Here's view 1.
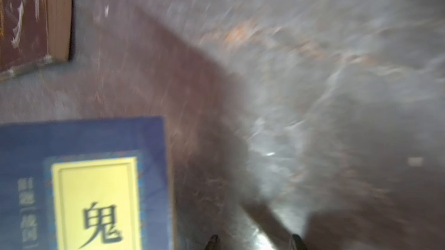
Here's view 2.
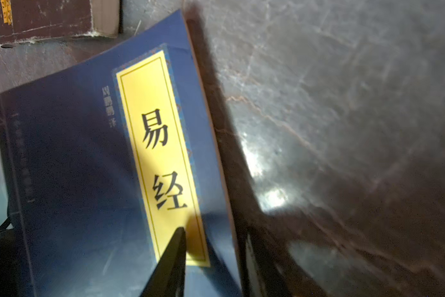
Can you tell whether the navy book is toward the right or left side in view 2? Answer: left
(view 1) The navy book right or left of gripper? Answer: left
